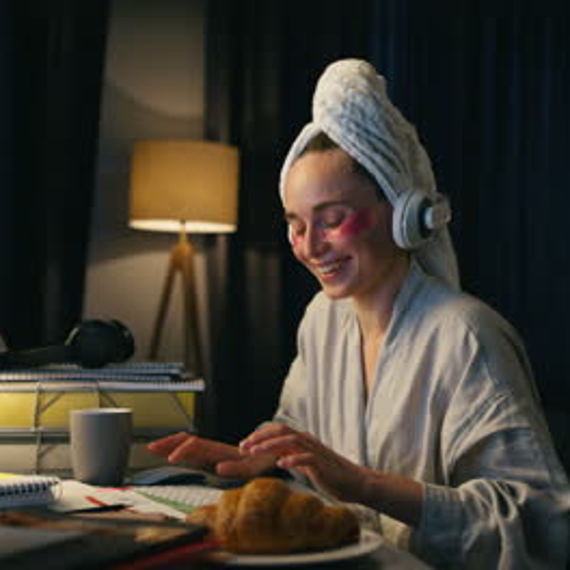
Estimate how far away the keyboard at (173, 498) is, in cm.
112.3
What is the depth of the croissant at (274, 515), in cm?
77.4
